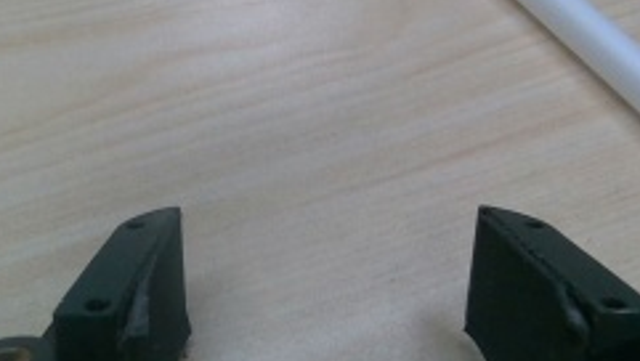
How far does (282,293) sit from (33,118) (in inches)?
2.95

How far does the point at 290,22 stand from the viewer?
0.165 metres

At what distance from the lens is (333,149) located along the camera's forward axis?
0.140m

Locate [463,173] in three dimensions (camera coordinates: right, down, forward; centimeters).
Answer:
(3.4, -0.1, 14.0)

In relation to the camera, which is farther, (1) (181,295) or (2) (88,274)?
(1) (181,295)

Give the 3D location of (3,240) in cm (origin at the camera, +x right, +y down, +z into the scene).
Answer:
(-6.6, 1.3, 11.5)

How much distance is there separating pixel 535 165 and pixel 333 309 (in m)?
0.064

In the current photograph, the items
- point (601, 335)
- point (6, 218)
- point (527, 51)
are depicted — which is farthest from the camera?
point (527, 51)

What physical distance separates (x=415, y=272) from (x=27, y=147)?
92 mm

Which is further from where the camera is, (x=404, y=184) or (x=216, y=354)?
(x=404, y=184)

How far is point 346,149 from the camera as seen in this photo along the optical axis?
140 mm

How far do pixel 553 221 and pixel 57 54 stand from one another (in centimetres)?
13.0

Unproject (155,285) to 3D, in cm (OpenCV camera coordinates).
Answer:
(-2.3, 1.4, 7.7)

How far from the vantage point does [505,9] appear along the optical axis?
0.179m

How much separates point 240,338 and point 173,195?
3.7cm

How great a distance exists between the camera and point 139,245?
0.262ft

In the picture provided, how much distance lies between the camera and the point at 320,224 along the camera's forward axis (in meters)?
0.127

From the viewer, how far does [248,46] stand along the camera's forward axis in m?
0.157

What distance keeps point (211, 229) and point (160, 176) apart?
18mm

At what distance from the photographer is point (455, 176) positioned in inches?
5.49

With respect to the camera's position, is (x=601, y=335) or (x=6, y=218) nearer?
(x=601, y=335)

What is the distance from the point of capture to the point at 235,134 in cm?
13.9

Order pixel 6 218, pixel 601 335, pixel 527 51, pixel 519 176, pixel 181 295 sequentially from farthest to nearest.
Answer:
1. pixel 527 51
2. pixel 519 176
3. pixel 6 218
4. pixel 181 295
5. pixel 601 335
